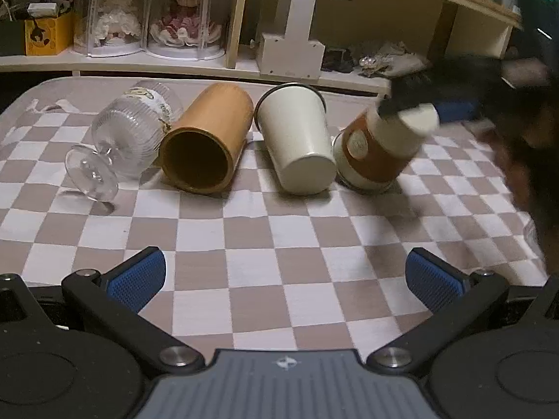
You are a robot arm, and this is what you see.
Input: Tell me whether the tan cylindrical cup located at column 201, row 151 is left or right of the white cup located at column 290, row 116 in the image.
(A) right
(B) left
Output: B
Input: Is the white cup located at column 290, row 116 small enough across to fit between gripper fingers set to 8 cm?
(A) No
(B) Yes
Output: B
